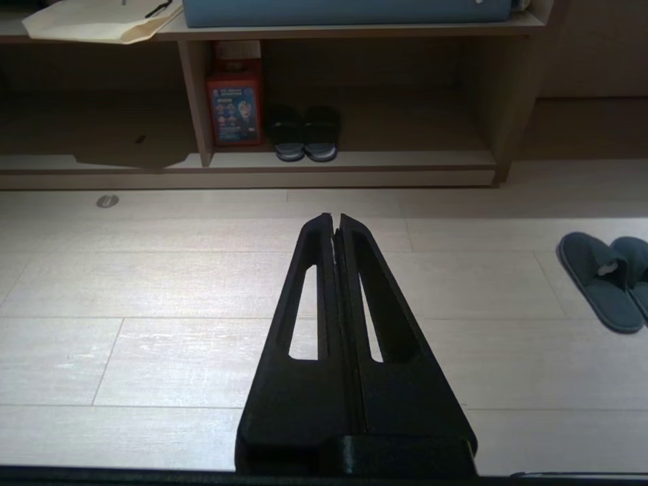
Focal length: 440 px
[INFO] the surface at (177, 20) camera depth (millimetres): 971
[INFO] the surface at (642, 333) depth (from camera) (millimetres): 910
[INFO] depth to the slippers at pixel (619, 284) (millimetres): 981
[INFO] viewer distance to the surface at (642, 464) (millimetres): 700
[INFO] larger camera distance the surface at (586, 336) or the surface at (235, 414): surface at (586, 336)
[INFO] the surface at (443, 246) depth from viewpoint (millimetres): 1079
